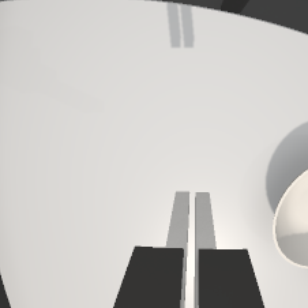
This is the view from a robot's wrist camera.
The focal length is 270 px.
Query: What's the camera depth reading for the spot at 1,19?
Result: 263 mm
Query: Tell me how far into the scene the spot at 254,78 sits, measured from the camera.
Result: 246 mm
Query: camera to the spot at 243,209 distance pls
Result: 283 mm
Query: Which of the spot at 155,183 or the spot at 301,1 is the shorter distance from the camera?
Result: the spot at 155,183
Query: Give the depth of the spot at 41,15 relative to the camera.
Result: 257 mm
